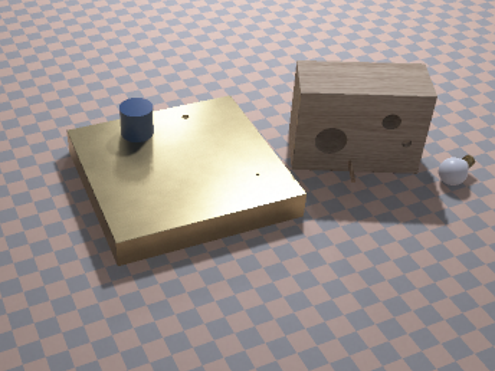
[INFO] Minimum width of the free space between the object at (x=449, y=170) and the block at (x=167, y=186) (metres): 0.165
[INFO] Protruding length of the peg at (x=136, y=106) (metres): 0.035
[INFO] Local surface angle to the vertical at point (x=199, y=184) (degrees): 90
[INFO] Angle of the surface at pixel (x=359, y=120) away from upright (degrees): 0
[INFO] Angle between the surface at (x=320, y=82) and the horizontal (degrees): 0
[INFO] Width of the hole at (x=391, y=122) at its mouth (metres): 0.020
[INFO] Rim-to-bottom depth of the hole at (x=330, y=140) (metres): 0.023
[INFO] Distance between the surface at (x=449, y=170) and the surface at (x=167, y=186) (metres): 0.308
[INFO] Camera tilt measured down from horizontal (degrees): 40
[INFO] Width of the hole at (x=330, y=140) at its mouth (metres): 0.035
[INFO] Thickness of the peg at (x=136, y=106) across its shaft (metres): 0.038
